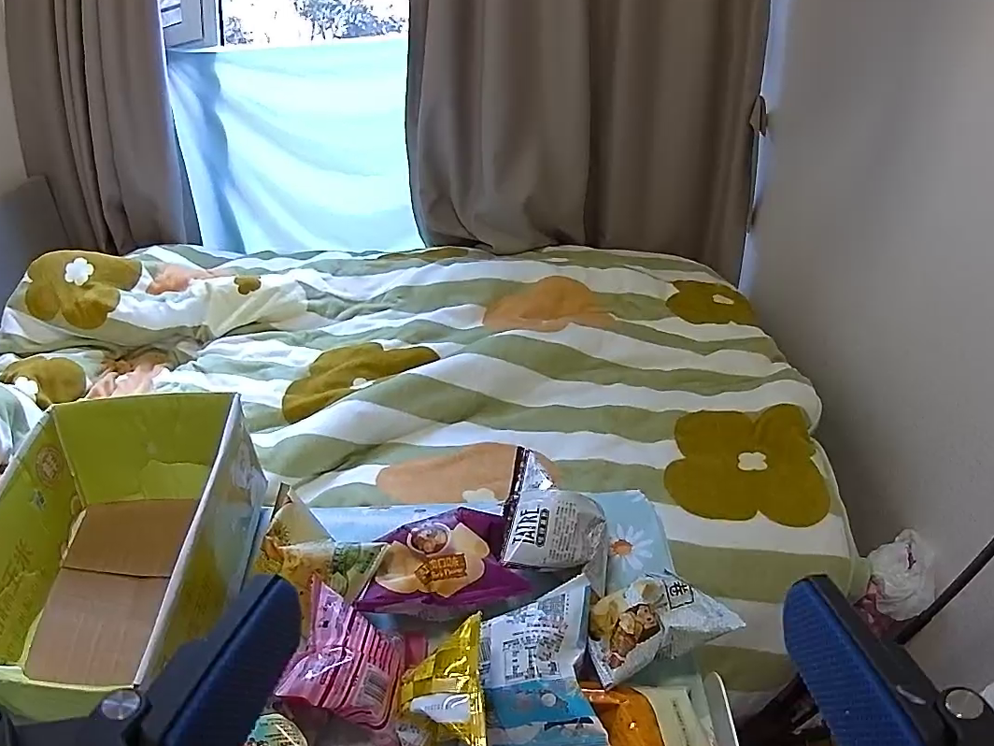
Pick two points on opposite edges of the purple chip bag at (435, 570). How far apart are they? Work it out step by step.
Physical span ≈ 8.1 cm
Edge pixels: (420, 520), (449, 616)
Apparent span = sqrt((449 - 420)^2 + (616 - 520)^2) = 100 px
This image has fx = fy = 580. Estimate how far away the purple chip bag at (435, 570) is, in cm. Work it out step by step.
Distance = focal length * physical span / apparent span = 580 * 8.1 / 100 = 47.0 cm
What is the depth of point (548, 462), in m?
0.881
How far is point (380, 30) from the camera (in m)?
1.301
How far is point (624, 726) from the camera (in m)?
0.340
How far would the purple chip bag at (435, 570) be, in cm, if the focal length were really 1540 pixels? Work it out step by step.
Distance = focal length * physical span / apparent span = 1540 * 8.1 / 100 = 124.7 cm
